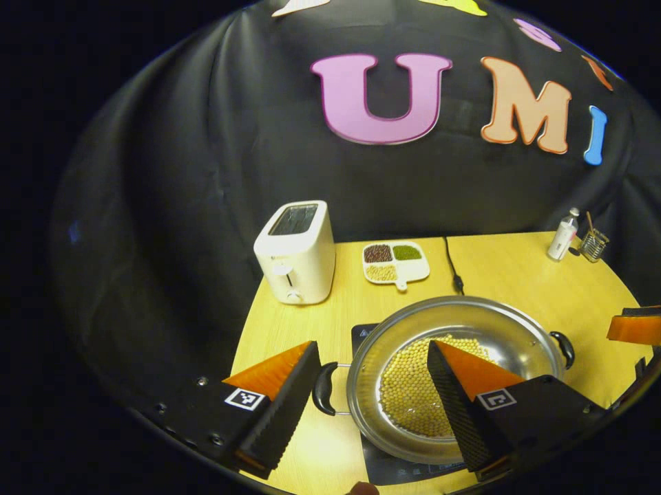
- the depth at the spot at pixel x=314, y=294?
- 421 millimeters.
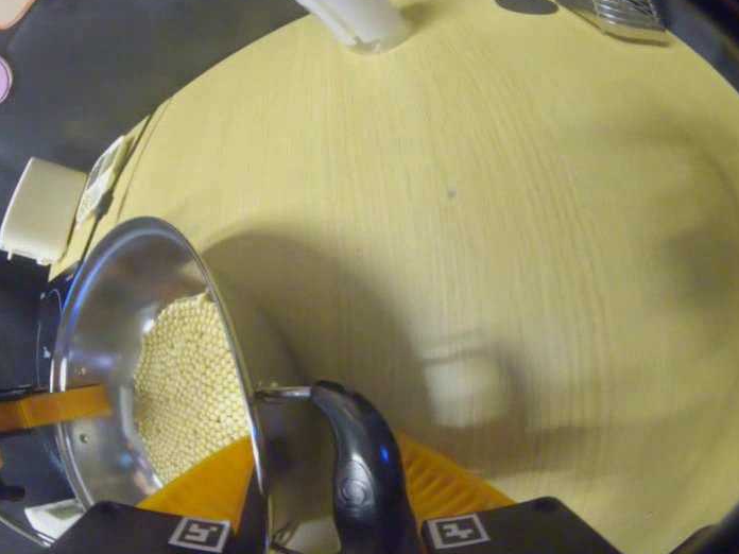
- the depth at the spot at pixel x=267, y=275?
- 208 millimeters.
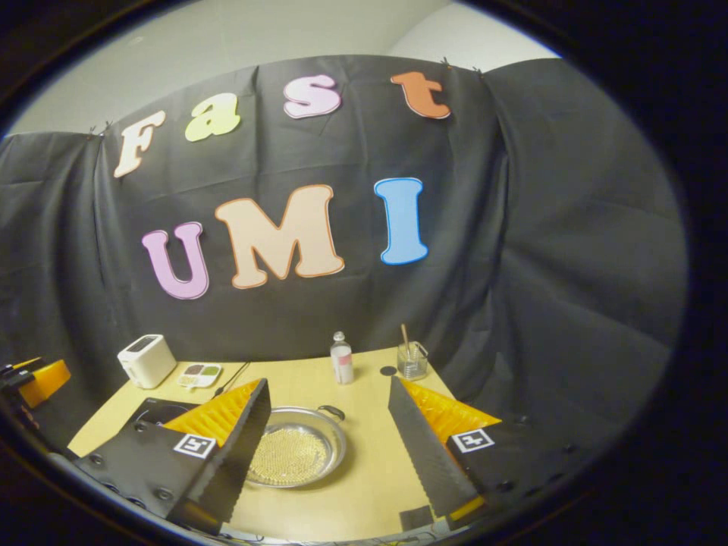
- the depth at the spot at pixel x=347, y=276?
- 769 millimeters.
